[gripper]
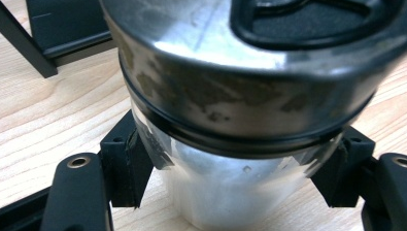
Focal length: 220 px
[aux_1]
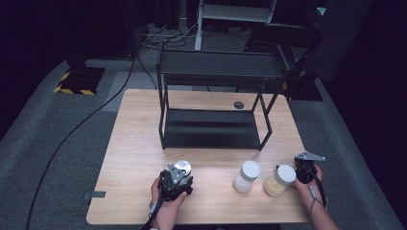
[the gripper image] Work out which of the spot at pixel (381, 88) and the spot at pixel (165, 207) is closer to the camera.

the spot at pixel (165, 207)

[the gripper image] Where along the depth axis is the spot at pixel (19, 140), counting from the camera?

about 6.7 inches

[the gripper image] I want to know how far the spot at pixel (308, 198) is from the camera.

about 5.6 inches

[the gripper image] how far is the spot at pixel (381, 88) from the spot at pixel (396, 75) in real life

about 1.0 inches

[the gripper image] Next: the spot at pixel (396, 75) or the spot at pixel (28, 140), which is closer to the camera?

the spot at pixel (28, 140)

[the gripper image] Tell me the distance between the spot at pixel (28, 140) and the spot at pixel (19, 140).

about 0.3 inches

